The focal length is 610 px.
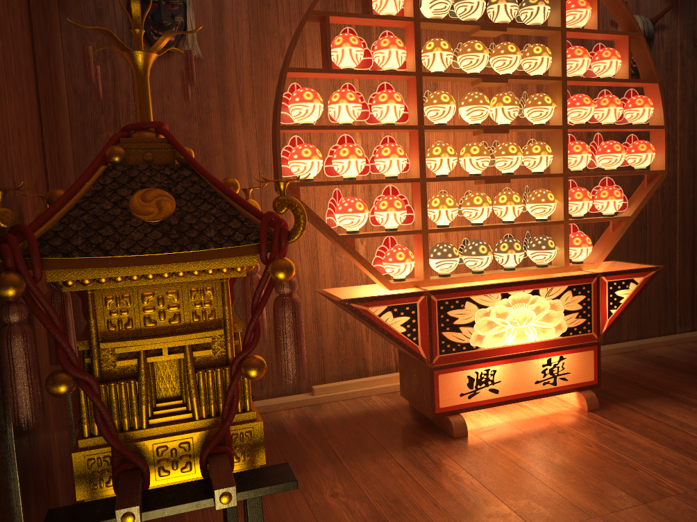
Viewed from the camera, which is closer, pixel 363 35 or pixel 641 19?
pixel 363 35

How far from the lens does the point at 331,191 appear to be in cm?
313

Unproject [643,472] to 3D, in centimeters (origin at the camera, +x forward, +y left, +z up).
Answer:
(210, -104, -75)

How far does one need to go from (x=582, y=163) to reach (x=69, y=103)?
2.32 meters

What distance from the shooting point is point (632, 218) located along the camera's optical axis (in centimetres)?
294

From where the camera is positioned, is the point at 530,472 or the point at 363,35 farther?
the point at 363,35

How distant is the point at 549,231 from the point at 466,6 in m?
1.48

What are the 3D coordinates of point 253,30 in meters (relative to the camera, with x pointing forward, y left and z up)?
(2.95, 0.45, 1.10)

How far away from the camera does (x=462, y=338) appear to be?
257cm

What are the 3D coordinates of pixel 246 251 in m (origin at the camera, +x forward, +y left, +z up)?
(1.28, 0.21, 0.02)

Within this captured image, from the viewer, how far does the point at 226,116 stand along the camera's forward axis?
2.95m

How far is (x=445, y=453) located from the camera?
2388 mm

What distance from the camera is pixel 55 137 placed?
2.29 meters

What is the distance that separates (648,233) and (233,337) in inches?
126

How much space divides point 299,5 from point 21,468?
2411 mm

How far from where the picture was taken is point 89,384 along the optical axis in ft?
4.01

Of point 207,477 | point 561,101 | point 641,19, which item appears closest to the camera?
point 207,477

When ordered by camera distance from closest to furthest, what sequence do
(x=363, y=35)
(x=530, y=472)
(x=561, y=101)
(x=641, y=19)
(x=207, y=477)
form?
(x=207, y=477)
(x=530, y=472)
(x=561, y=101)
(x=363, y=35)
(x=641, y=19)

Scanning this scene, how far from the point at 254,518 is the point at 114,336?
0.47m

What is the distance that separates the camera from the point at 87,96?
2.77 metres

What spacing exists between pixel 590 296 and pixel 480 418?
2.47 feet

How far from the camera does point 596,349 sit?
279 cm

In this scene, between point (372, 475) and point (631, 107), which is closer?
point (372, 475)
